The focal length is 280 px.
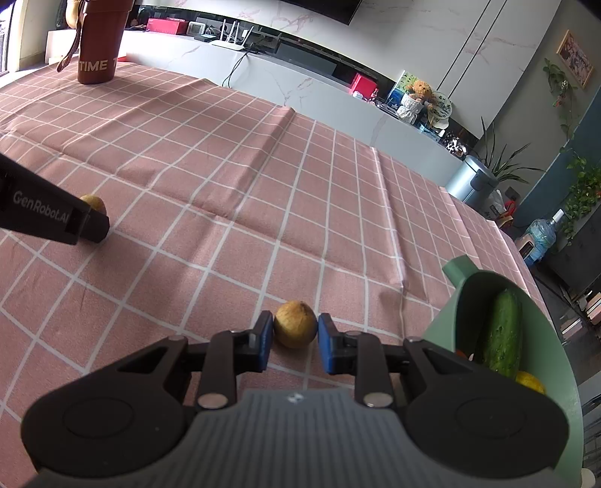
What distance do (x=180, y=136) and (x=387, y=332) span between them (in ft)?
0.918

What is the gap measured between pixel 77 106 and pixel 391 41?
5.734ft

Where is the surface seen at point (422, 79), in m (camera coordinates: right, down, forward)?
(0.810, -1.113, 1.419)

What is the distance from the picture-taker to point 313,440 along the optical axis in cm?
4.5

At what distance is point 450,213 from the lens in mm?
436

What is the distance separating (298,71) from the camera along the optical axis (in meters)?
1.327

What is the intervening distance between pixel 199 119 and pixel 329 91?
52.23 inches

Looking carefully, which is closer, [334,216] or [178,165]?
[178,165]

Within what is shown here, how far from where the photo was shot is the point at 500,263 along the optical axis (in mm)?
404

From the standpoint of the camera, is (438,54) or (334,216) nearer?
(334,216)

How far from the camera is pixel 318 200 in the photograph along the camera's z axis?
0.285 metres

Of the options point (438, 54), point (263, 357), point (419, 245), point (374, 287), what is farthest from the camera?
point (438, 54)

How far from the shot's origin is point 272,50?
1.442 m

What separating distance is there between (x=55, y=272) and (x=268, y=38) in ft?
6.061

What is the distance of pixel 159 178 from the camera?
213mm

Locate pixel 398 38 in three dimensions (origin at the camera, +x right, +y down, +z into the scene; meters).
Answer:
(0.623, -1.313, 1.261)

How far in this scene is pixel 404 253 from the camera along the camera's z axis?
0.930 feet

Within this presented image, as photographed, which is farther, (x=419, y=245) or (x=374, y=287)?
(x=419, y=245)

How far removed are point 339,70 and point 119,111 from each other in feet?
5.570

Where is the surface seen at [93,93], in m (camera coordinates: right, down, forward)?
(-0.292, -0.231, 0.278)

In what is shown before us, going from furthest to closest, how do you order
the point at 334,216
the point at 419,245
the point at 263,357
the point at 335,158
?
the point at 335,158 > the point at 419,245 > the point at 334,216 > the point at 263,357

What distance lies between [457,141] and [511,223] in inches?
35.10

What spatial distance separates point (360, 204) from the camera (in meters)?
0.315
